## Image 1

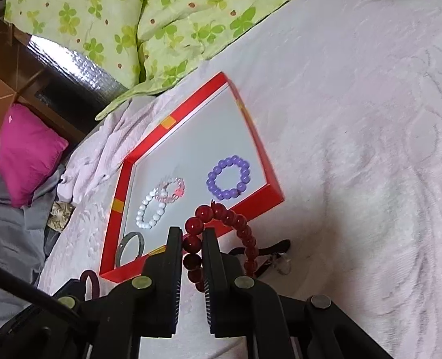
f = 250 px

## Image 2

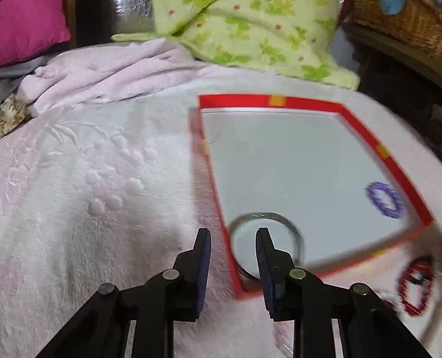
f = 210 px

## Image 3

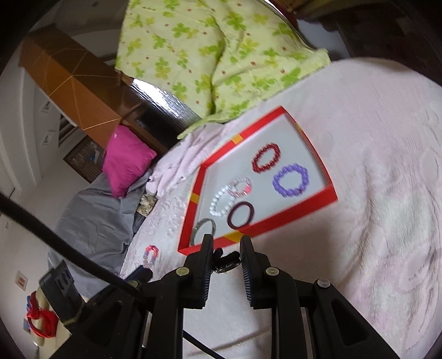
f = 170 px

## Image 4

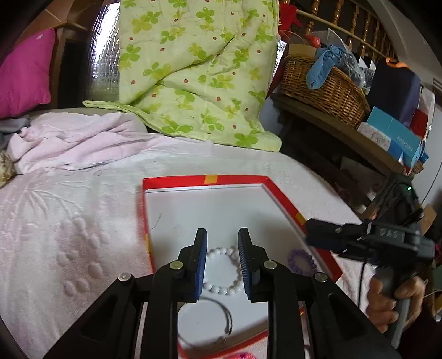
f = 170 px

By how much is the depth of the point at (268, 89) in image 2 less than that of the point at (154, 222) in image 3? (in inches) 6.0 in
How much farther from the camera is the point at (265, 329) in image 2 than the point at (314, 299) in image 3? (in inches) 2.5 in
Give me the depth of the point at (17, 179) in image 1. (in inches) Roughly 29.1 in
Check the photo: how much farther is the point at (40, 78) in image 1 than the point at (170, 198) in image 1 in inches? Roughly 21.2 in
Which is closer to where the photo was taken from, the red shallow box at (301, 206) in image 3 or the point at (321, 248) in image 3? The point at (321, 248) in image 3
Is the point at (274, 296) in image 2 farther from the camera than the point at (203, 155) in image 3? No
